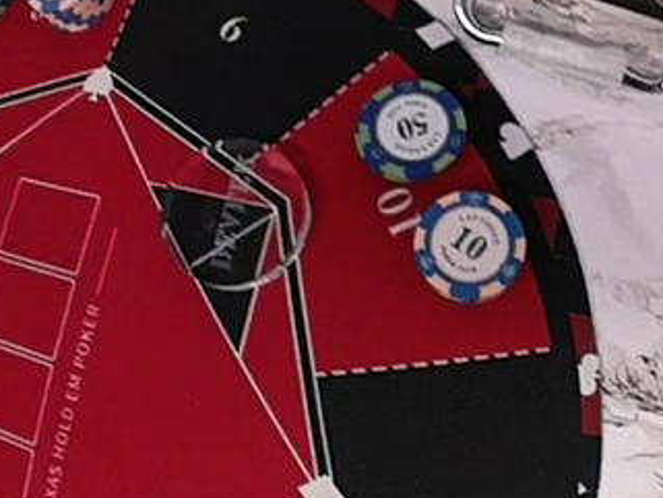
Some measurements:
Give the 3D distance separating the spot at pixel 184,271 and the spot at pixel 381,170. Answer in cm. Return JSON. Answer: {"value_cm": 8.9}
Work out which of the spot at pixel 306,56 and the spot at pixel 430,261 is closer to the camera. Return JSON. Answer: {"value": "spot at pixel 430,261"}
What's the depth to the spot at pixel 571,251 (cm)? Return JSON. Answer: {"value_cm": 26.1}
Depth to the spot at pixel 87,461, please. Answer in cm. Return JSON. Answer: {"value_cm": 27.4}
